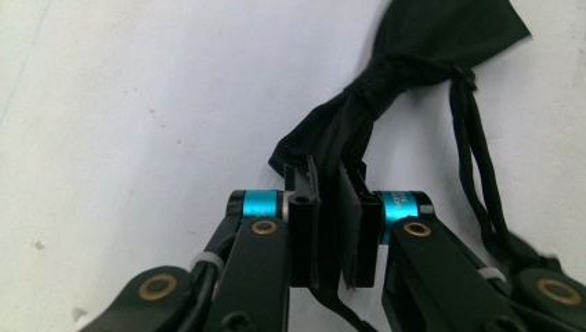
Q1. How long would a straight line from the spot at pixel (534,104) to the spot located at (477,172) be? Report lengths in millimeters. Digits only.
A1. 33

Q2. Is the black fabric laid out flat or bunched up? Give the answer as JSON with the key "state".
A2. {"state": "bunched up"}

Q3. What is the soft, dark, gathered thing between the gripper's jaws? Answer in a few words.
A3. A piece of black fabric

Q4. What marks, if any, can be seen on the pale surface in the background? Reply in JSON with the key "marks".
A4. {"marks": "a few small dark specks or smudges"}

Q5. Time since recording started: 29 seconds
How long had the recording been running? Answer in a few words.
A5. 29 seconds

